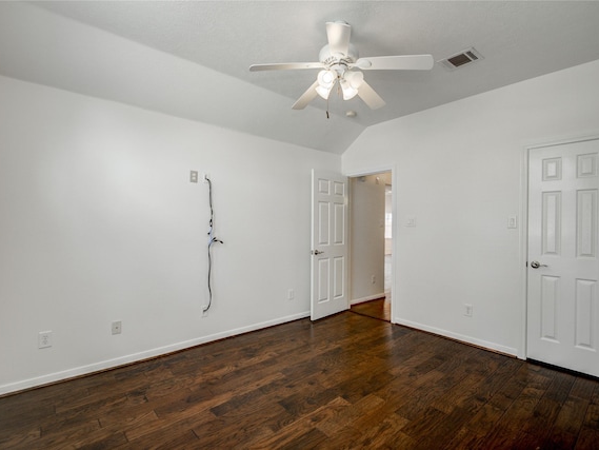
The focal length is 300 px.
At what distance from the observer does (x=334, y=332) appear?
3653mm

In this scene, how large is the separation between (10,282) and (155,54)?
210 cm

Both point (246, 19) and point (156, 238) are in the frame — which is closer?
point (246, 19)

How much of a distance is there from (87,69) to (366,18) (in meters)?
2.18

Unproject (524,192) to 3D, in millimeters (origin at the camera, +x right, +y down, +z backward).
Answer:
(2181, -316, -2866)

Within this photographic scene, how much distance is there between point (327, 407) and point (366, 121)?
3.39 m

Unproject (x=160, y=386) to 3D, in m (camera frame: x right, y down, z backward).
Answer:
(-1.12, 1.30, -2.49)

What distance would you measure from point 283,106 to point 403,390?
9.94 feet

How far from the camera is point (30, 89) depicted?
2447 millimetres

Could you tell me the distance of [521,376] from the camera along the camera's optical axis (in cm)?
255

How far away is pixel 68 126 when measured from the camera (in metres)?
2.61

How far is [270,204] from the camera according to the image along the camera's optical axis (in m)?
3.91

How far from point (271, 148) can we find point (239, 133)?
0.47 metres

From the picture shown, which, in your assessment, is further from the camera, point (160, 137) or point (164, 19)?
point (160, 137)

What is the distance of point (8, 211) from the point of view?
2372 mm

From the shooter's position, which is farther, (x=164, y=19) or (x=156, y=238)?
(x=156, y=238)

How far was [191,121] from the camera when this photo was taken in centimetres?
327

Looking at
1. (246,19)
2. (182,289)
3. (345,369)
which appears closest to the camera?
(246,19)

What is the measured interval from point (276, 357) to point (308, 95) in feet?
7.89

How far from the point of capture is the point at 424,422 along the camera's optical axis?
1.99 meters

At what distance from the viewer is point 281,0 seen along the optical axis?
1.87 meters

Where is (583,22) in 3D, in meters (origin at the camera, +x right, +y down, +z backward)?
(1.96, -1.39, -2.02)

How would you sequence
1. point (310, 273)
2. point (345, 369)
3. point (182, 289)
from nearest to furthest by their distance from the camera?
point (345, 369)
point (182, 289)
point (310, 273)
